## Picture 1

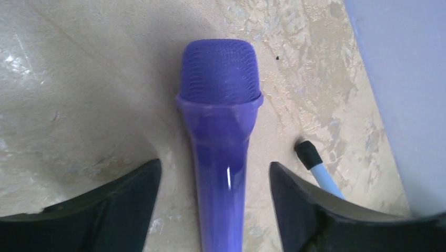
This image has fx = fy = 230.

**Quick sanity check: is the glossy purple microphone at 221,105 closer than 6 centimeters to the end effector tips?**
Yes

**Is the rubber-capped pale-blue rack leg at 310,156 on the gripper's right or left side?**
Right

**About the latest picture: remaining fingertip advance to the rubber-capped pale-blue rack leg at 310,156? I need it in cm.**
About 4.4 centimeters

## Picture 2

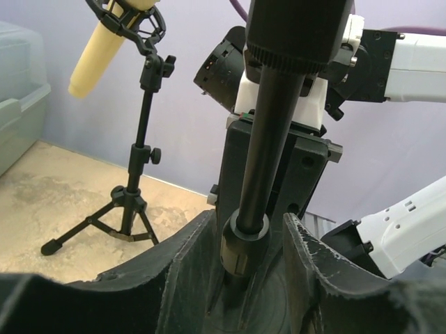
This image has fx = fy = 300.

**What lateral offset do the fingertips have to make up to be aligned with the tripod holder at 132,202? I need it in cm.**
17.0 centimeters to the left

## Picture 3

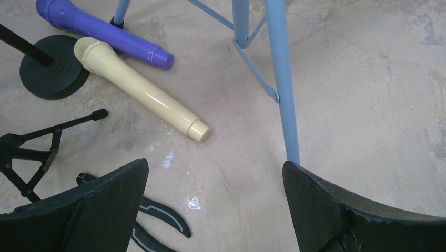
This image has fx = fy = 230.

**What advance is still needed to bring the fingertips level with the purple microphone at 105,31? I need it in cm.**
About 25.4 centimeters

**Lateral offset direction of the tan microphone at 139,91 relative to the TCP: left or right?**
Left

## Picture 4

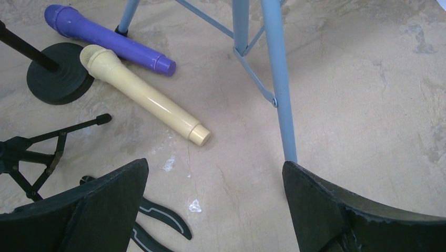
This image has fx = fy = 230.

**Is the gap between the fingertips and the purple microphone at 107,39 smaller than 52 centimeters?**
Yes

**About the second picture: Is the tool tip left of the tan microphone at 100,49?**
No

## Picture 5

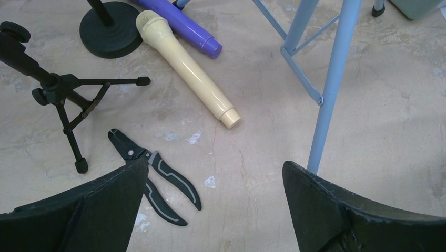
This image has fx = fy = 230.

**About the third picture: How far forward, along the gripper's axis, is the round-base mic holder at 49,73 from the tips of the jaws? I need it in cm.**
About 21.2 centimeters

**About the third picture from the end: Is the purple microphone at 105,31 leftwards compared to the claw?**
Yes

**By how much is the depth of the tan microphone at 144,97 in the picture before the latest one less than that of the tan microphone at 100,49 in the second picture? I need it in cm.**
5.0 centimeters

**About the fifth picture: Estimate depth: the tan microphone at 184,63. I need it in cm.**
About 34.3 centimeters

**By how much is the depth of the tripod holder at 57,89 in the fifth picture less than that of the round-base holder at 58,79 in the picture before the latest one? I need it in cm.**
9.2 centimeters

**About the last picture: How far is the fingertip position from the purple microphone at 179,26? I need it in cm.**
About 30.2 centimeters

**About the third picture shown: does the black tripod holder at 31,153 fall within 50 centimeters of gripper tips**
Yes

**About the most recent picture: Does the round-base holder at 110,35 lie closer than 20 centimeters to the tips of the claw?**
No

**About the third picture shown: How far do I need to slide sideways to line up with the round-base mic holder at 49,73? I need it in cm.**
26.5 centimeters to the left

